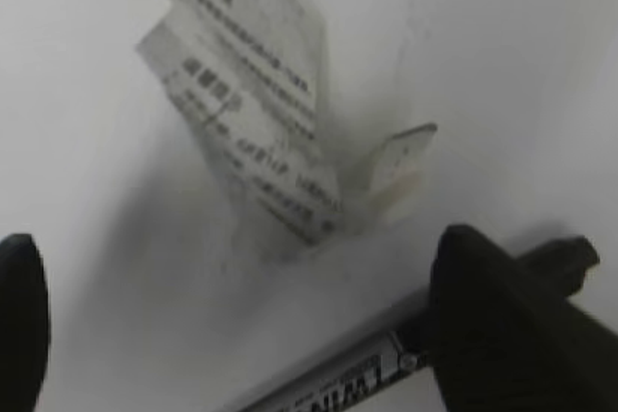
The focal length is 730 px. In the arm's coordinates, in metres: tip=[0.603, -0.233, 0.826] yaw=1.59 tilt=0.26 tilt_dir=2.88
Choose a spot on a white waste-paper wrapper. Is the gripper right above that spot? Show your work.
White waste-paper wrapper: at (242, 104)
Going straight down, the gripper lands at: (224, 210)
Gap right in the image: about 0.001 m
Gap up in the image: about 0.030 m
Image right, in the arm's axes = (cos(yaw), sin(yaw)) = (cos(1.59), sin(1.59)) = (-0.019, 1.000)
Image up, in the arm's axes = (-sin(yaw), cos(yaw)) = (-1.000, -0.019)
Move = gap right * image right + gap up * image up = 0.001 * (-0.019, 1.000) + 0.030 * (-1.000, -0.019) = (-0.030, 0.000) m
Goal = tip + move = (0.603, -0.233) + (-0.030, 0.000) = (0.573, -0.233) m
Distance to move = sqrt((-0.030)^2 + 0.000^2) = 0.030 m
Lined up (within 0.02 m)? 0.030 >= 0.02, so no
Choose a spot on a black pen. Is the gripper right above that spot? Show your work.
Black pen: at (386, 357)
Going straight down, the gripper lands at: (224, 210)
Gap right in the image: about 0.035 m
Gap up in the image: about -0.033 m
Image right, in the arm's axes = (cos(yaw), sin(yaw)) = (cos(1.59), sin(1.59)) = (-0.019, 1.000)
Image up, in the arm's axes = (-sin(yaw), cos(yaw)) = (-1.000, -0.019)
Move = gap right * image right + gap up * image up = 0.035 * (-0.019, 1.000) + (-0.033) * (-1.000, -0.019) = (0.032, 0.036) m
Goal = tip + move = (0.603, -0.233) + (0.032, 0.036) = (0.635, -0.197) m
Distance to move = sqrt(0.032^2 + 0.036^2) = 0.048 m
Lined up (within 0.02 m)? 0.048 >= 0.02, so no
